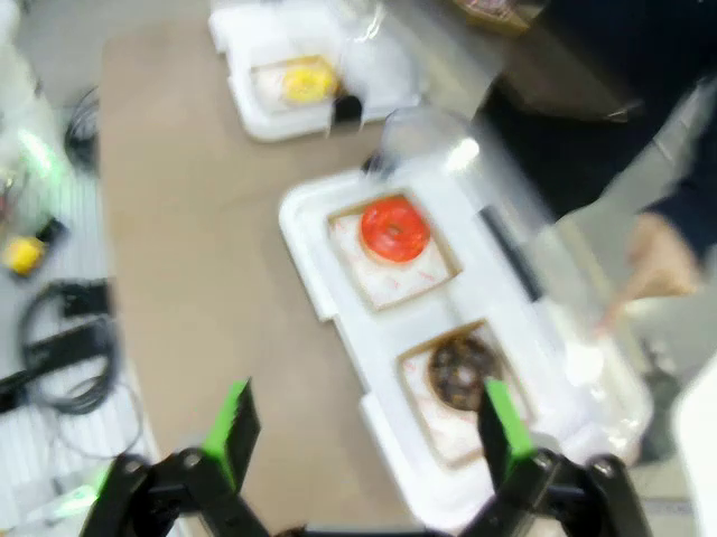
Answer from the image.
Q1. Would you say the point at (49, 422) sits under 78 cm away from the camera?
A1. Yes.

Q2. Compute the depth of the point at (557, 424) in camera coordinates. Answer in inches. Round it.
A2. Estimated at 18 in.

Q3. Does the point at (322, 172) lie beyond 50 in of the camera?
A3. No.

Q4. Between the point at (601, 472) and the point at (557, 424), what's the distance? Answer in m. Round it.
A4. I get 0.45 m.

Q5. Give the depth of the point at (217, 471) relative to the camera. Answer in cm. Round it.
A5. Roughly 9 cm.

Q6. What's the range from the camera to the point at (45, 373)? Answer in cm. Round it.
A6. Close to 51 cm.

